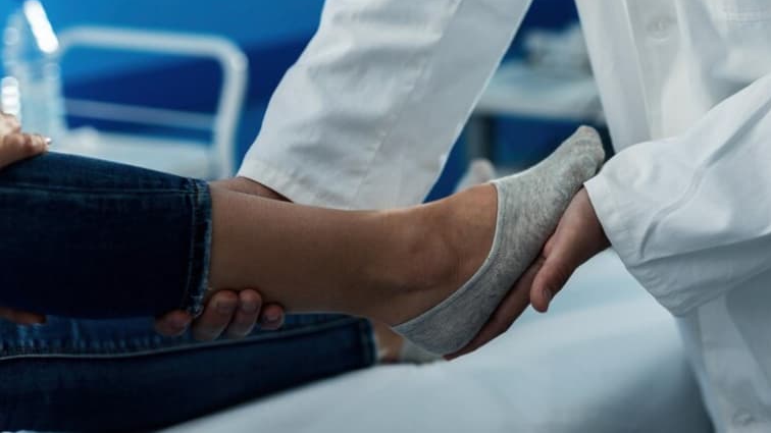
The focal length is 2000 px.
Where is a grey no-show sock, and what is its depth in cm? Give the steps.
Location: (510, 241)
Edge pixels: (430, 350), (595, 130)
Size in the image = √((595 − 430)² + (350 − 130)²) = 275 px
Physical size ≈ 22.5 cm
Depth = focal length × physical size ÷ size in the image = 2000 × 22.5 ÷ 275 = 163.6 cm
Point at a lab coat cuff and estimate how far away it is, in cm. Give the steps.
Location: (628, 240)
Edge pixels: (590, 178), (674, 314)
Size in the image = √((674 − 590)² + (314 − 178)²) = 160 px
Physical size ≈ 12.5 cm
Depth = focal length × physical size ÷ size in the image = 2000 × 12.5 ÷ 160 = 156.2 cm
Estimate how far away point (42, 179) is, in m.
1.462
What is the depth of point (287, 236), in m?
1.566
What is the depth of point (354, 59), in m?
1.759
